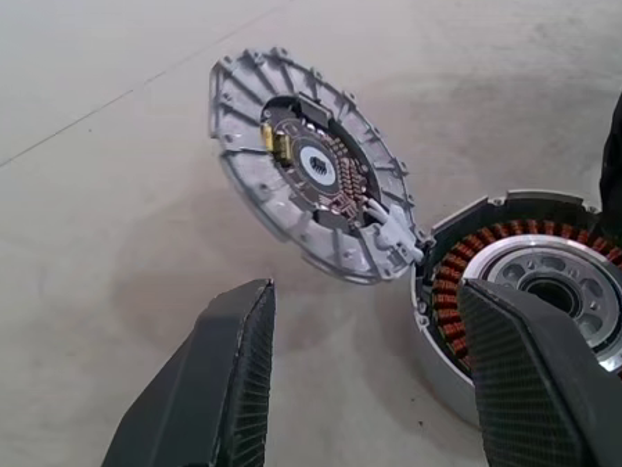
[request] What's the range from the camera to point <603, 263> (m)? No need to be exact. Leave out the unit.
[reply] 0.19
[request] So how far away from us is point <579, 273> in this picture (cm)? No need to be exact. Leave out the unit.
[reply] 19
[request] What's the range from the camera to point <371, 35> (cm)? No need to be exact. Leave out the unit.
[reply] 35
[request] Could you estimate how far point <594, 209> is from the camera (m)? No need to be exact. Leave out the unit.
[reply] 0.20
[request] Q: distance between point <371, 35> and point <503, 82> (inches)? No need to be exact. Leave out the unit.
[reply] 4
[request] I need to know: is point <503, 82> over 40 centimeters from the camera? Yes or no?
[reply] No.
